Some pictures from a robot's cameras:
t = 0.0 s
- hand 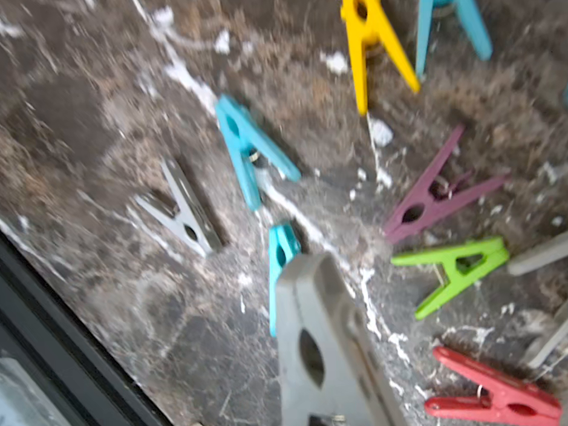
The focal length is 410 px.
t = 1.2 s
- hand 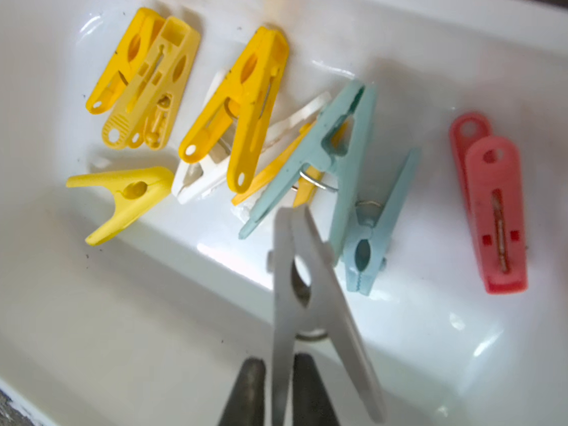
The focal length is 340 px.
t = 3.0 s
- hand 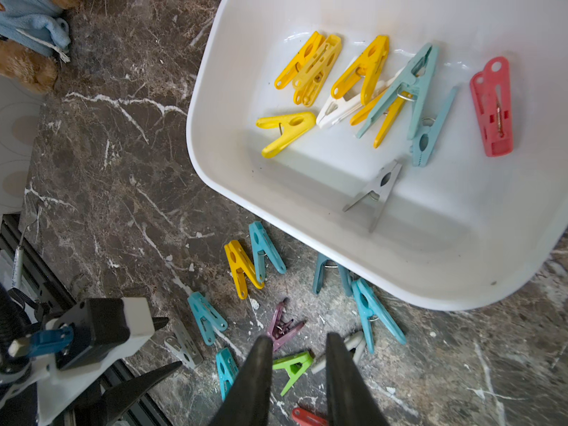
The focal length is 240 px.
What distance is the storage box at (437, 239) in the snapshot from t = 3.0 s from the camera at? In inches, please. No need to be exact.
roughly 7 inches

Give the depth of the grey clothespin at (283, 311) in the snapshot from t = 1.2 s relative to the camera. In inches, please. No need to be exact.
roughly 3 inches

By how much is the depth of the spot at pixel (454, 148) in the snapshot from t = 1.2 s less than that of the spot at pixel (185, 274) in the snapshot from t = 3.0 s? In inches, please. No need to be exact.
7 inches

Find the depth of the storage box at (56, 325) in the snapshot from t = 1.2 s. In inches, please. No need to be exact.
roughly 6 inches

